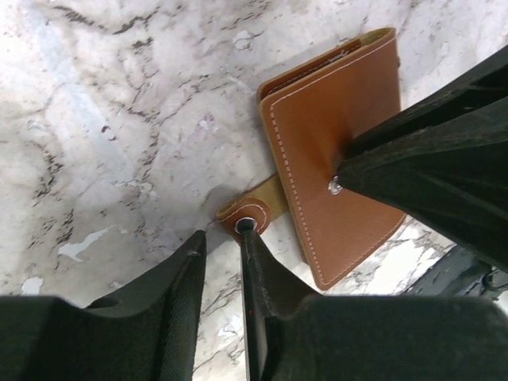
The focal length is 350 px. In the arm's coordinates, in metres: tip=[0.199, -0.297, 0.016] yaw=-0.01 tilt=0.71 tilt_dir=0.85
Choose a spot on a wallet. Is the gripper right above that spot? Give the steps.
Wallet: pixel (333, 97)
Where the gripper would land: (219, 234)
Error right in the picture ≈ 0.046 m
Error up in the picture ≈ 0.057 m
Picture right, in the arm's axes = (cos(yaw), sin(yaw)) = (cos(-0.01), sin(-0.01)) = (1.000, -0.010)
Picture up, in the arm's axes = (-sin(yaw), cos(yaw)) = (0.010, 1.000)
Move = error right * picture right + error up * picture up = 0.046 * (1.000, -0.010) + 0.057 * (0.010, 1.000) = (0.047, 0.057) m
New position = tip + move = (0.199, -0.297) + (0.047, 0.057) = (0.246, -0.240) m
Distance to move = sqrt(0.047^2 + 0.057^2) = 0.074 m
Lined up (within 0.02 m)? 0.074 >= 0.02, so no
